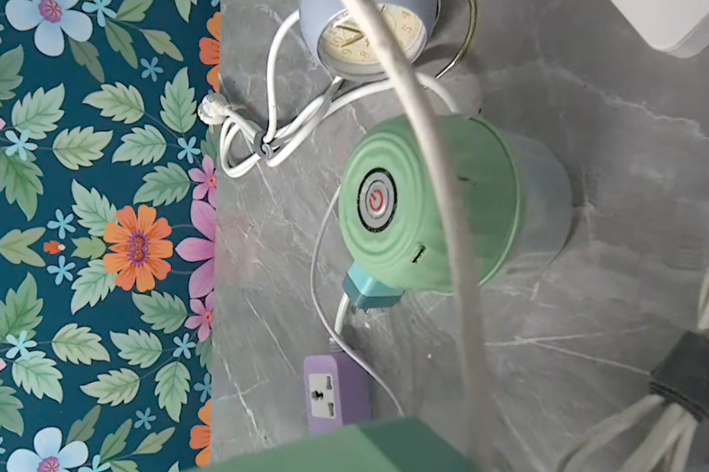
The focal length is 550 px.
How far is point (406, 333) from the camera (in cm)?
41.2
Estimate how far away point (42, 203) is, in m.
0.65
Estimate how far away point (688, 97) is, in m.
0.26
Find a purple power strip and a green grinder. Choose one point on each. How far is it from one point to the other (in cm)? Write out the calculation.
Purple power strip: pixel (334, 378), depth ≈ 44.0 cm
Green grinder: pixel (515, 186), depth ≈ 26.3 cm
Offset in the image plane ≈ 13.8 cm
Depth offset = 44.0 - 26.3 = 17.7 cm
Total distance = √(offset in the image plane² + depth offset²) = √(13.8² + 17.7²) = 22.4 cm
